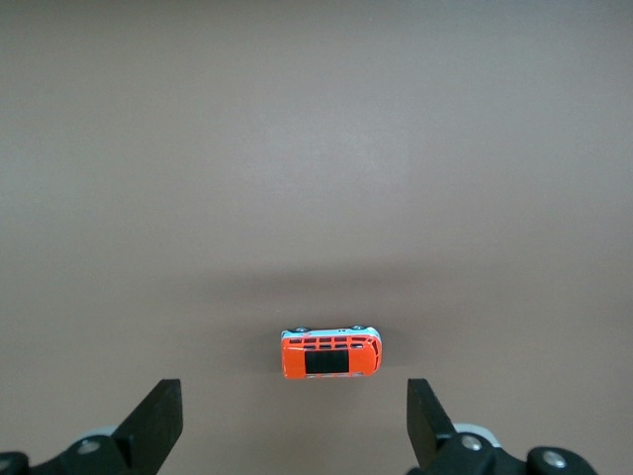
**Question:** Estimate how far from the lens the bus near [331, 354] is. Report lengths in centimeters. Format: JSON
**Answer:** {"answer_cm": 43.5}

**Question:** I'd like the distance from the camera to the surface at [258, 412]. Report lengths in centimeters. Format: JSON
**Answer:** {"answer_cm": 50.4}

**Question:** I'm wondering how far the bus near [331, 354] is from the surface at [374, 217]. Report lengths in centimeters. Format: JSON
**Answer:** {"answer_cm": 17.3}

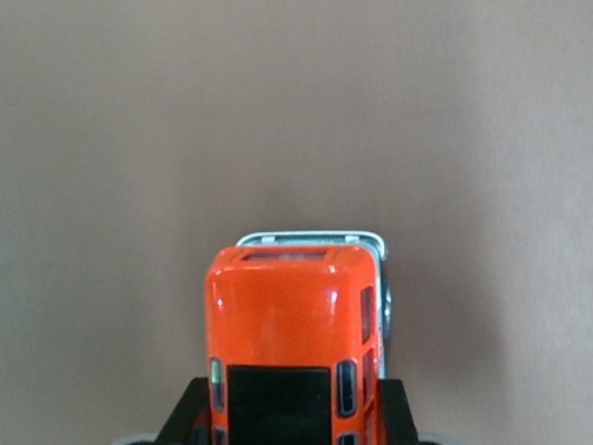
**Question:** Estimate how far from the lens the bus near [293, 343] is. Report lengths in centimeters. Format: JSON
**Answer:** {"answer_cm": 13.1}

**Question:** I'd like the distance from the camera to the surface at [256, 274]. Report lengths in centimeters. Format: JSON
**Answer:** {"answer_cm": 13.3}

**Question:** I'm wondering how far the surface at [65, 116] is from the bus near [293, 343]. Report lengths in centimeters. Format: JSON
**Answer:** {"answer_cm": 14.2}

